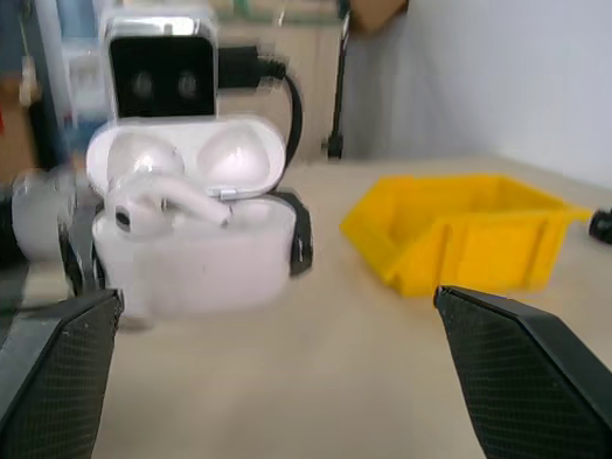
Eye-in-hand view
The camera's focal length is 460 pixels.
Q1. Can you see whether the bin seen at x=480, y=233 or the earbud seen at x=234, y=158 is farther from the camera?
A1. That's the bin.

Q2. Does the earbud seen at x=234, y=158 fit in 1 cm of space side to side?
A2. no

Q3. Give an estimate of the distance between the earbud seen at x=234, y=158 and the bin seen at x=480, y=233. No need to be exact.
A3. It comes to 28 cm.

